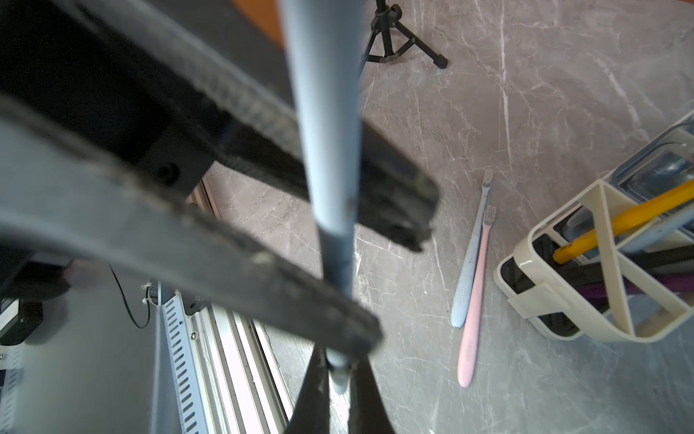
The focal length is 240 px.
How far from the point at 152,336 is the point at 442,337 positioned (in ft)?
1.46

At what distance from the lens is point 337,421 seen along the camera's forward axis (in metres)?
0.27

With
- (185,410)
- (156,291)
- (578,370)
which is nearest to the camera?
(578,370)

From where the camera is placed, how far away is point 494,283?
270mm

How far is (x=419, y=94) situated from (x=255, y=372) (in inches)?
18.18

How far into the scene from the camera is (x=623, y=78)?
0.31 meters

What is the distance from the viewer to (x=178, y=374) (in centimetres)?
35.5

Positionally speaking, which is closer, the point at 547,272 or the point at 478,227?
the point at 547,272

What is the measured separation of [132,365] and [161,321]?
0.234ft

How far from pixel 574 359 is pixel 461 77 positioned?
0.37m

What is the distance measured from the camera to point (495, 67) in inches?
14.94

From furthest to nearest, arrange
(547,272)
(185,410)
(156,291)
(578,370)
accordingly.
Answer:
1. (156,291)
2. (185,410)
3. (578,370)
4. (547,272)

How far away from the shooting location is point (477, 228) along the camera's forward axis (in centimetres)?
29.3

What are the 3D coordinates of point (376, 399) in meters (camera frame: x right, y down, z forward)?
(0.010, 0.047, 0.066)

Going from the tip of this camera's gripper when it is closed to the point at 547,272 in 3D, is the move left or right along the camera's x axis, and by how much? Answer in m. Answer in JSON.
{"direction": "right", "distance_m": 0.141}

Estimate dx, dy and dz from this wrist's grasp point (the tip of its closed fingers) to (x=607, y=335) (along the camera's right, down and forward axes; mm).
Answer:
(164, 20, 54)

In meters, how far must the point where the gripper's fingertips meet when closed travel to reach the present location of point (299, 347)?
0.25

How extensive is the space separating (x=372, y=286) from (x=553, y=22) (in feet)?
1.54

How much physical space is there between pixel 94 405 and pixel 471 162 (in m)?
0.67

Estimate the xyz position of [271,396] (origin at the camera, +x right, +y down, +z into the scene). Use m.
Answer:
(-0.084, 0.215, 0.302)

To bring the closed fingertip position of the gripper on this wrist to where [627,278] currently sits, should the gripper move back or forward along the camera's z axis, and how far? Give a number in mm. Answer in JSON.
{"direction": "forward", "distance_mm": 63}

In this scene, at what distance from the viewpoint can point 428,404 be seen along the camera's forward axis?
0.25 metres

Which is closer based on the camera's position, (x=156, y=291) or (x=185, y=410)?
(x=185, y=410)

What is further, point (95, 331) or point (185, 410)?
point (95, 331)

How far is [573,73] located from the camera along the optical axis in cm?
33.4

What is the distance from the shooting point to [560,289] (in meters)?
0.16

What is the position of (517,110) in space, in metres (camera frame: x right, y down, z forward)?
(0.249, -0.132, 0.340)
